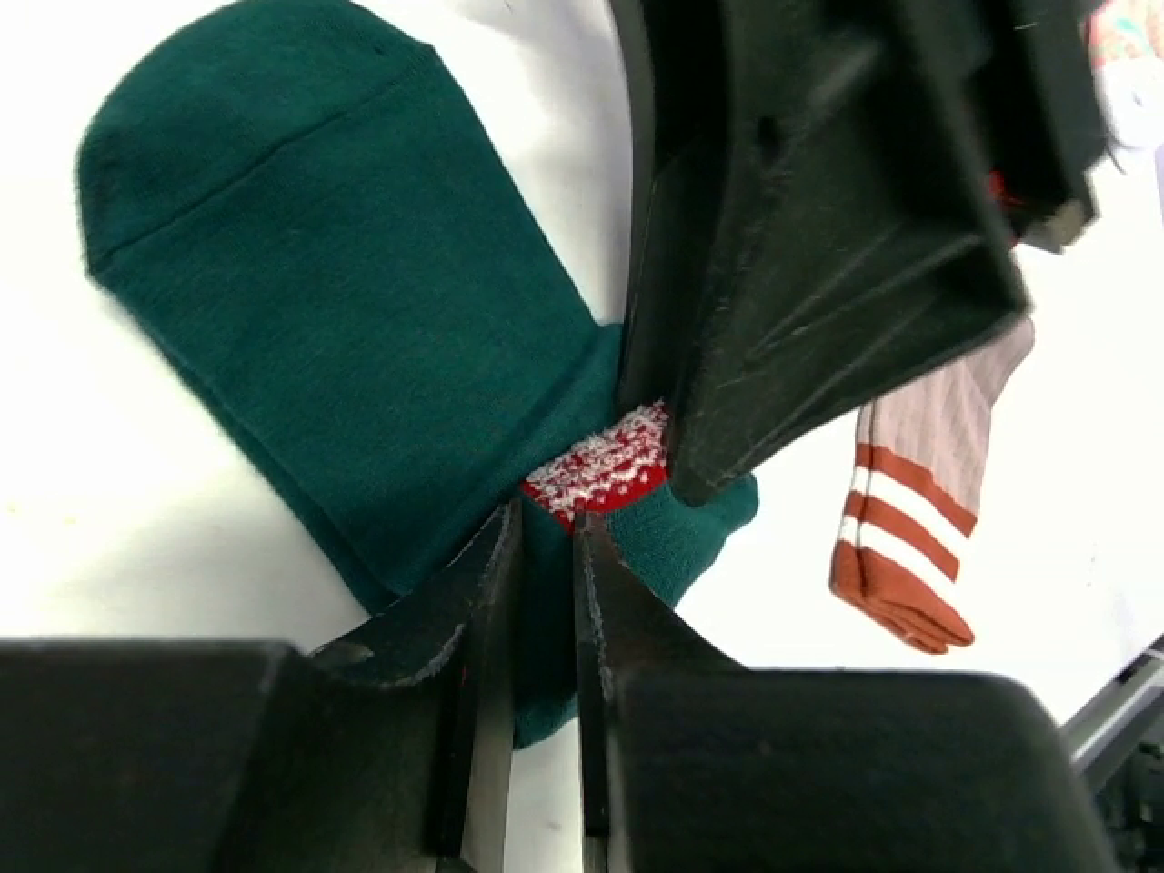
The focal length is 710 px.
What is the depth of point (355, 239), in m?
0.146
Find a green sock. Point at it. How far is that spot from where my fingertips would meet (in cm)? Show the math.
Where the fingertips would meet: at (550, 525), depth ≈ 14.9 cm
Green sock: at (304, 217), depth ≈ 13.9 cm
Forward = object depth − fingertip depth = 13.9 − 14.9 = -1.0 cm
Right of the fingertips ≈ -4.8 cm
Down from the fingertips ≈ -6.2 cm
Distance = √(forward² + right² + down²) = √((-1.0)² + (-4.8)² + (-6.2)²) = 7.9 cm
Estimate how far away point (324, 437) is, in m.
0.140
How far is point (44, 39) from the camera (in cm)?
11.7
